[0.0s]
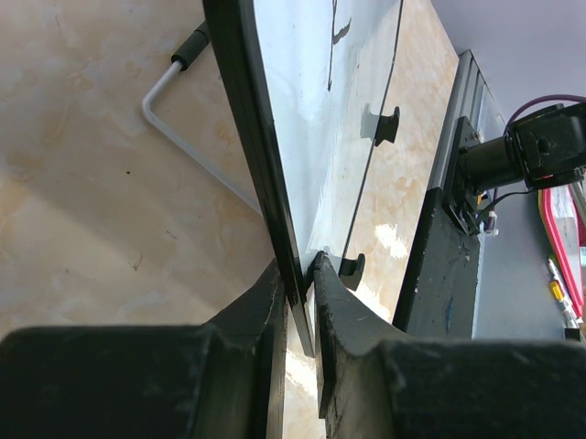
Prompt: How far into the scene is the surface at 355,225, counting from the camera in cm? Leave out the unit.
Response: 29.3

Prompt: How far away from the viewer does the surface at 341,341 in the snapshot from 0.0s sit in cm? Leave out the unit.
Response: 6.9

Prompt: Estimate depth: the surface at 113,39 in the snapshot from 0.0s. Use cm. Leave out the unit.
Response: 17.9

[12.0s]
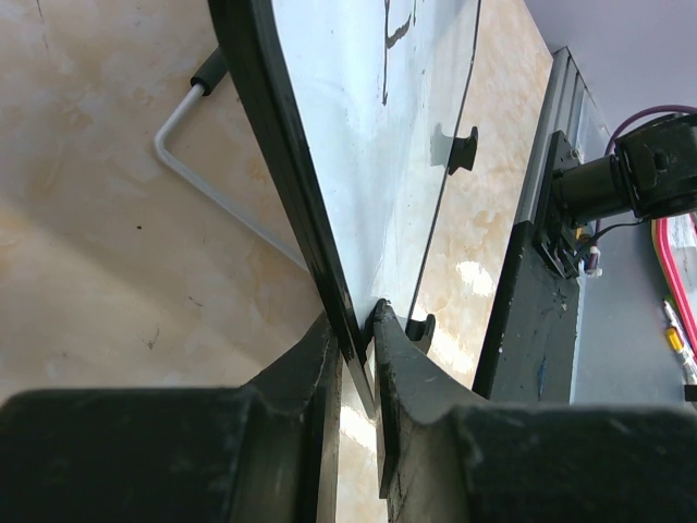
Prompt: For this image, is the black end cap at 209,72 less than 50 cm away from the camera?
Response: yes

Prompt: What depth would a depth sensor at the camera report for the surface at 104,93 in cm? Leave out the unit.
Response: 16.7

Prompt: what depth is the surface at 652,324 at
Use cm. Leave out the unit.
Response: 64.9

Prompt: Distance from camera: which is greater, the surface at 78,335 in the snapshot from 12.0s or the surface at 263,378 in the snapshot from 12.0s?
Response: surface at 78,335 in the snapshot from 12.0s

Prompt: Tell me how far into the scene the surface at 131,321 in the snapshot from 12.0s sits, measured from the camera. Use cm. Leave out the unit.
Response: 15.7

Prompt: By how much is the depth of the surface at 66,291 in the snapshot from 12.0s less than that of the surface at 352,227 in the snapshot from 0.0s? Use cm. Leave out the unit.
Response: 14.1

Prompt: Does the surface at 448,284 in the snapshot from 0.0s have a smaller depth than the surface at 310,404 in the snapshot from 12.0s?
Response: no

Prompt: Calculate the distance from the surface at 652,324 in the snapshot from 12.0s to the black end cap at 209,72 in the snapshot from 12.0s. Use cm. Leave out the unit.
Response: 72.0

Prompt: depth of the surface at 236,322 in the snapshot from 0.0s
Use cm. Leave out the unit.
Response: 8.3

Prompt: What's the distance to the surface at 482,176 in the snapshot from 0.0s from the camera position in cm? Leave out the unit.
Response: 45.3

